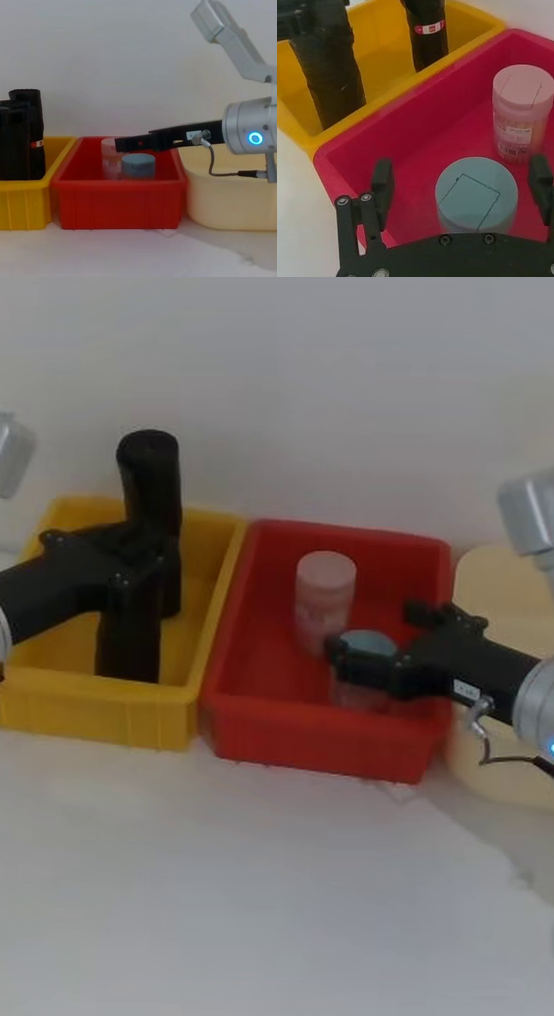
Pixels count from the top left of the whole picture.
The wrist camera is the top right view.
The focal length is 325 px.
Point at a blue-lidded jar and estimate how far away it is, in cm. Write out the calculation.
Pixel: (476, 198)
Edge pixels: (435, 194), (517, 195)
Apparent size = √((517 - 435)² + (195 - 194)²) = 82 px
Actual size ≈ 4.7 cm
Distance = focal length × actual size / apparent size = 325 × 4.7 / 82 = 18.6 cm
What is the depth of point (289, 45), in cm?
35.9
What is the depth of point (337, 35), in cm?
24.9
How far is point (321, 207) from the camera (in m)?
0.282
